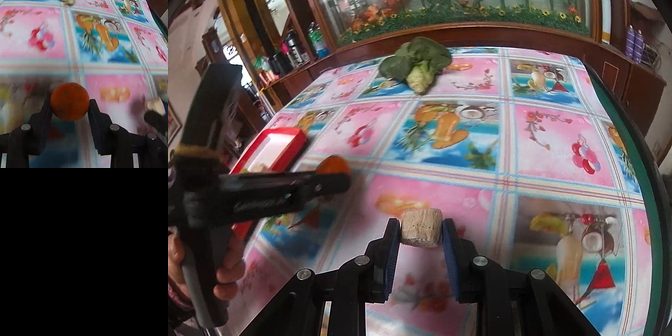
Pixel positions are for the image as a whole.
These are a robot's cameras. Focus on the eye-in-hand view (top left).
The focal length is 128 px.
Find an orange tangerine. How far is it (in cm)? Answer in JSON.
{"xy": [69, 101], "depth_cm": 10.3}
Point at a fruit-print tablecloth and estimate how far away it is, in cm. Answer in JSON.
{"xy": [30, 31], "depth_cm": 18.6}
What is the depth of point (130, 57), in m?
0.21
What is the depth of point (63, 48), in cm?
18.5
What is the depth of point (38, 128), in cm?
7.9
